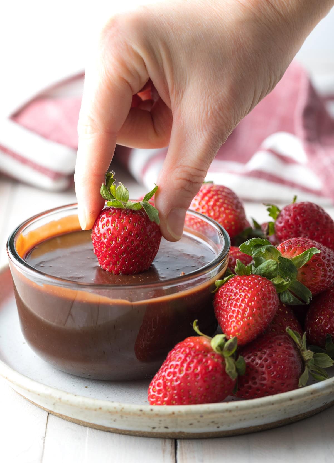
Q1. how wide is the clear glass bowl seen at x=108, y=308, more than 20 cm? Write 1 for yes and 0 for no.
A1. 0

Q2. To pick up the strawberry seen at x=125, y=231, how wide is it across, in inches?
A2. Something like 1.4 in.

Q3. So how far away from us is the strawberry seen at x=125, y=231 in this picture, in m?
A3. It's roughly 0.464 m from the lens.

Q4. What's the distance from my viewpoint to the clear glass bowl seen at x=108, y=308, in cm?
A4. 44.4 cm or so.

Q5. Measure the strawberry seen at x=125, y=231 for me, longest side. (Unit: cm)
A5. Maybe 5.5 cm.

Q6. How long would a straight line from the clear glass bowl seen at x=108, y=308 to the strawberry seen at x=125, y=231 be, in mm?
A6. Around 44 mm, point to point.

